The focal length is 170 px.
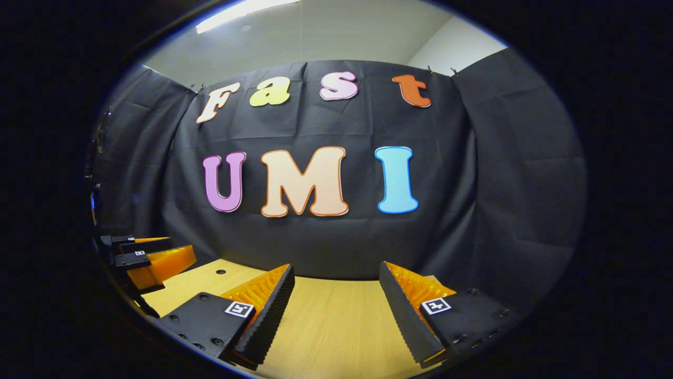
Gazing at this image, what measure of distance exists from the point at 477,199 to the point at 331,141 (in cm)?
72.5

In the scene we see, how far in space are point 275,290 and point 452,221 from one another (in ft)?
2.56

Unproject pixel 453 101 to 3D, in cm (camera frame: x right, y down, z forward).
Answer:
(63.3, -57.2, 61.9)

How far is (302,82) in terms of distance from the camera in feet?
2.11

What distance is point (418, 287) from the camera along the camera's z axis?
0.298 feet

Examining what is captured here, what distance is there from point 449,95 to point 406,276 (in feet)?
3.37

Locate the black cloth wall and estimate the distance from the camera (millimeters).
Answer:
(336,247), 681 millimeters

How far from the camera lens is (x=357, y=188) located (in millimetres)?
668

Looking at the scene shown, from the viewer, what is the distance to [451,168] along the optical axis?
24.68 inches

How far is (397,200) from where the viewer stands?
648mm

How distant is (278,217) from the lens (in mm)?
692

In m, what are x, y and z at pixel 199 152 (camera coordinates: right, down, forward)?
(-0.743, -0.253, 0.652)

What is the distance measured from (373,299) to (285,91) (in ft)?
3.52

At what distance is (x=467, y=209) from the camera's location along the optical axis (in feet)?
1.98

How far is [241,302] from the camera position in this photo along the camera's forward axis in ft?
0.23

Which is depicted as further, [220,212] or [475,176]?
[220,212]
